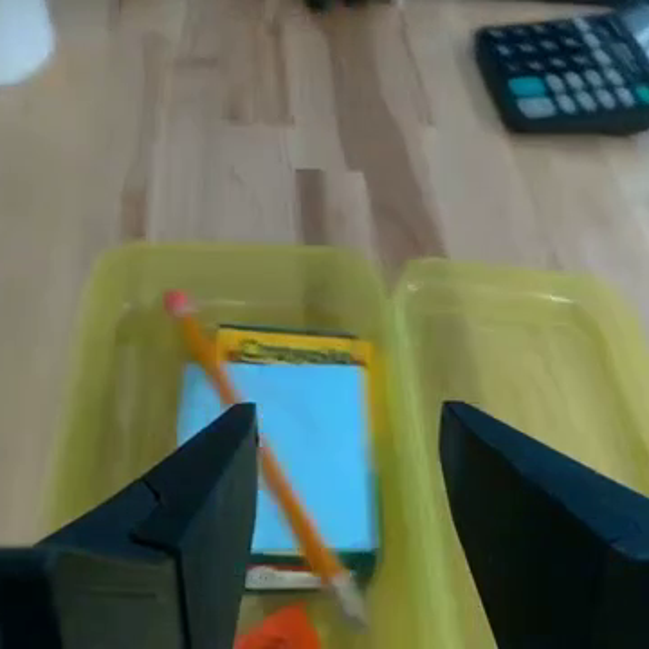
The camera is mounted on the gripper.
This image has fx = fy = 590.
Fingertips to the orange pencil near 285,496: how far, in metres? 0.126 m
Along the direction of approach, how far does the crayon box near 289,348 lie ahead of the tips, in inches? 5.9 in
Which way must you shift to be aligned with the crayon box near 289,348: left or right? left
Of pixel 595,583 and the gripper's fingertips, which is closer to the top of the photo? the gripper's fingertips
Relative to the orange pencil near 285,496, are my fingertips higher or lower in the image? higher
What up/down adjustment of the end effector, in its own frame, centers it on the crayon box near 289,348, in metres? down 0.047 m
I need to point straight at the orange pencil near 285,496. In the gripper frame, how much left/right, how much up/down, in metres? left 0.016 m, down 0.085 m
